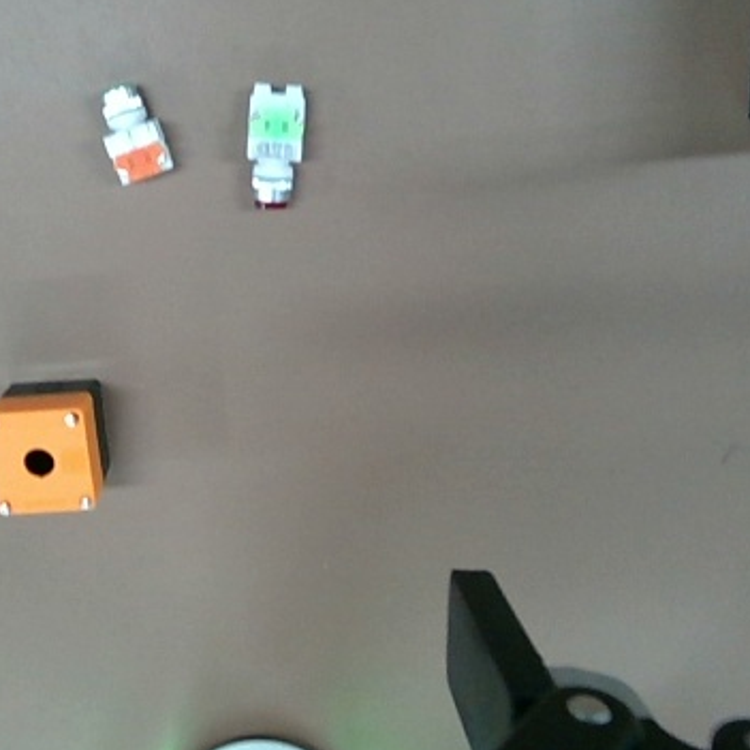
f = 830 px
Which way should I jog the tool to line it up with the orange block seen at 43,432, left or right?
Left.
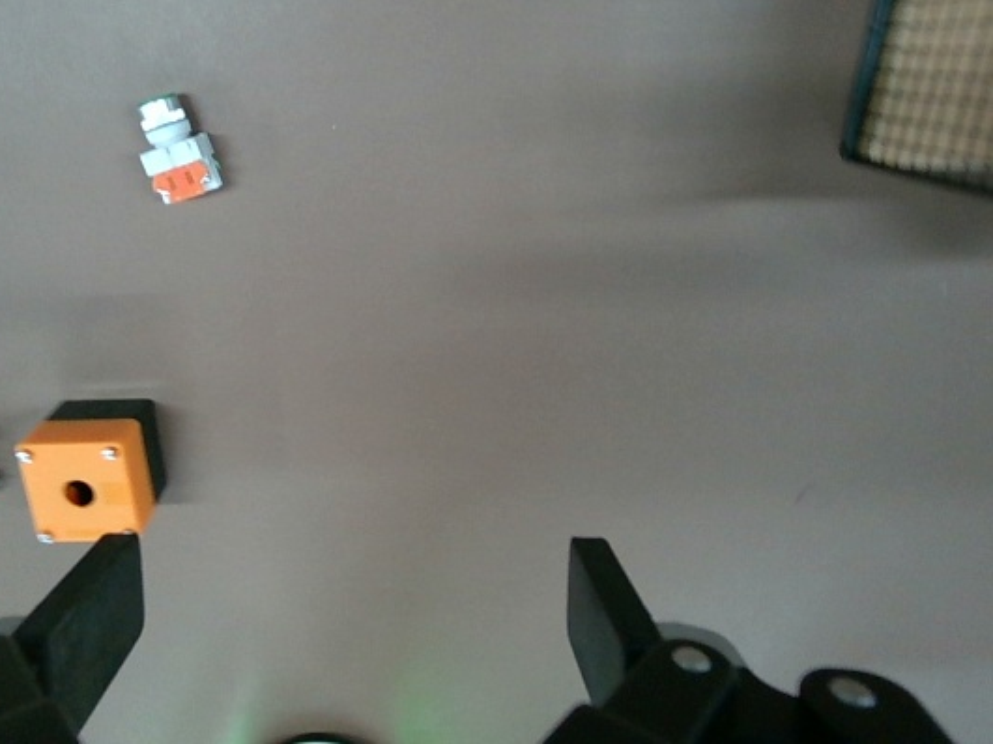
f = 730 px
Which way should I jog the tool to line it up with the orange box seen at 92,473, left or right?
Left.
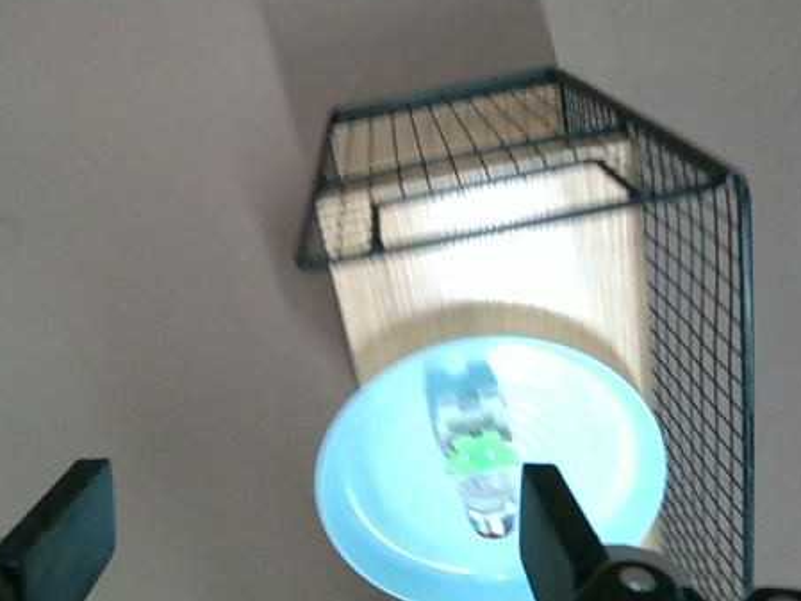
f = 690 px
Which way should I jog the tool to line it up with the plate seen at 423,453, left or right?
Right.
